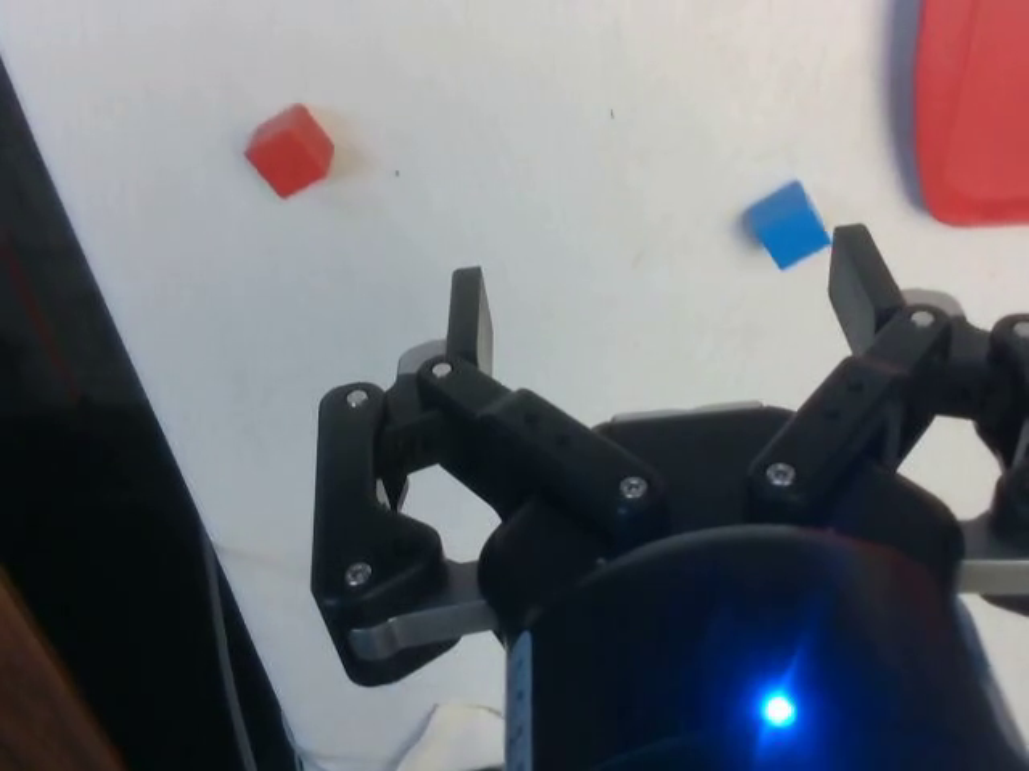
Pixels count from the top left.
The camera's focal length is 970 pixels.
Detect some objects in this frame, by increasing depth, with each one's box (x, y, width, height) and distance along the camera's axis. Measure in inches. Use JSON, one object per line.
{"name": "red plastic tray", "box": [915, 0, 114, 225], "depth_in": 18.1}
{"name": "red cube", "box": [246, 104, 88, 94], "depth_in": 18.6}
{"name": "blue cube", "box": [744, 182, 86, 88], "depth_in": 19.6}

